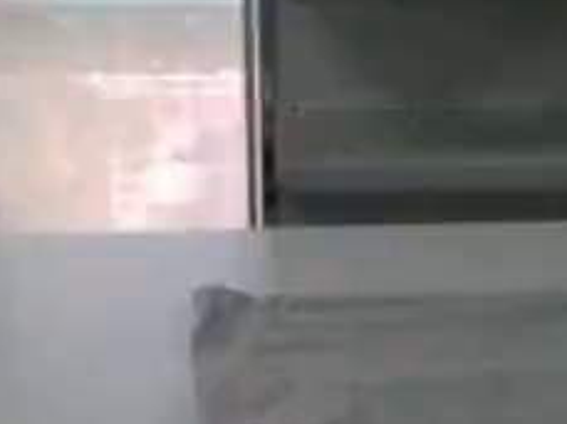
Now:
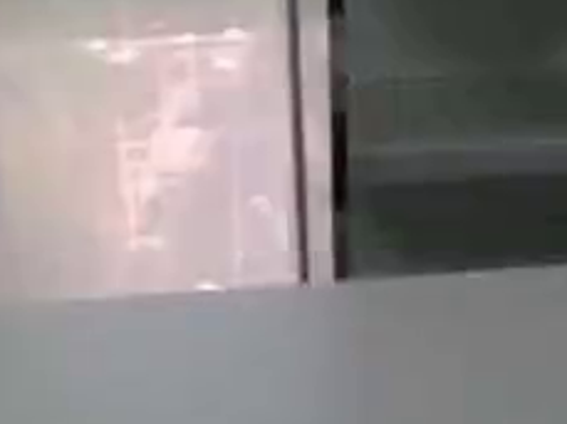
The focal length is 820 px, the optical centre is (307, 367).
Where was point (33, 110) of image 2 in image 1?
[23, 125]
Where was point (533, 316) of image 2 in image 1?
[351, 251]
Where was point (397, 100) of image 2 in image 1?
[333, 127]
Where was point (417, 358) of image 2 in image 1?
[263, 268]
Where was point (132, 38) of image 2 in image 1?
[113, 67]
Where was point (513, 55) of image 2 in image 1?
[438, 95]
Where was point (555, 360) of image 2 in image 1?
[352, 272]
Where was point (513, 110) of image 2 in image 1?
[428, 139]
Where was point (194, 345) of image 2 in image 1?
[118, 259]
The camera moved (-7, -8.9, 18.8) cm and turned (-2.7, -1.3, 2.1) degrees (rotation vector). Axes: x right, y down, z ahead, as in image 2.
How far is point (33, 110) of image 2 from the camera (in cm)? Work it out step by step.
Same point in image 1: (23, 125)
Lens distortion: small
Corrected for the turn = (23, 125) rotated by (2.7, 1.3, -2.1) degrees = (30, 95)
Shift in y = 95 - 110 = -15 px
Pixels from centre = 95 - 367 = -272 px
Depth = (focal length * move down - pixels from centre * move ahead) / shift = (820 * (-8.9) - (-272) * 18.8) / (-15) = (-7298 - (-5113.6)) / (-15) = -2184.4 / (-15) = 145.6 cm
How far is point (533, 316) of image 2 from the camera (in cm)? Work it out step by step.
Same point in image 1: (351, 251)
Lens distortion: small
Corrected for the turn = (351, 251) rotated by (2.7, 1.3, -2.1) degrees = (365, 209)
Shift in x = 365 - 533 = -168 px
Pixels from centre = 365 - 307 = 58 px
Depth = (focal length * move right - pixels from centre * move ahead) / shift = (820 * (-7) - 58 * 18.8) / (-168) = (-5740 - 1090.4) / (-168) = -6830.4 / (-168) = 40.7 cm
